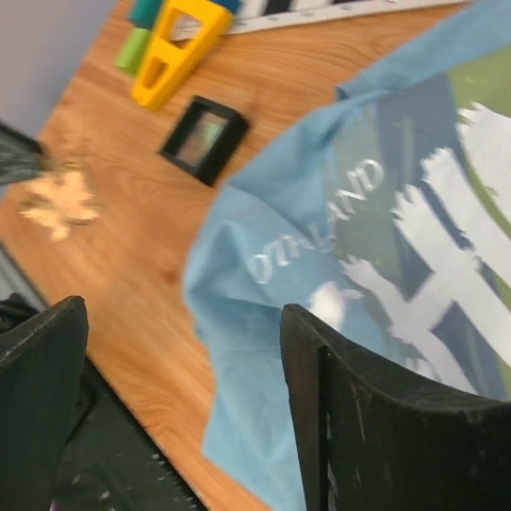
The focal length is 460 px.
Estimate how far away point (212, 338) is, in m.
0.270
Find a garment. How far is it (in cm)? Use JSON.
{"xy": [444, 213], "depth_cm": 26.1}
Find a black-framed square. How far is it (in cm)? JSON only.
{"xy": [204, 136], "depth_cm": 42.8}
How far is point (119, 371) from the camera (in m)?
0.425
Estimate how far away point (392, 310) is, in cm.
25.0
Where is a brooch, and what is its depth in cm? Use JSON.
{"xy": [59, 200], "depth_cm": 21.0}
